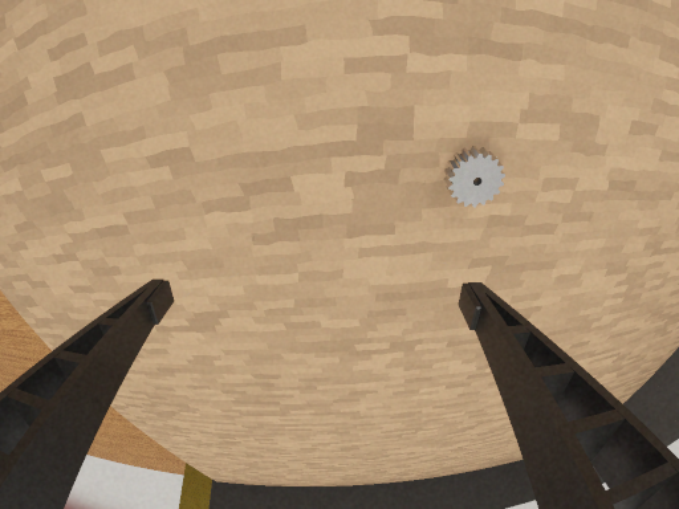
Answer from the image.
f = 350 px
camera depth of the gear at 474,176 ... 19.3 centimetres
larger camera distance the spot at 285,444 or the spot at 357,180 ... the spot at 285,444
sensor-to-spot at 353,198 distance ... 21.5 centimetres
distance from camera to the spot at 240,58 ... 15.6 centimetres
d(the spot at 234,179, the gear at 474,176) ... 14.5 centimetres
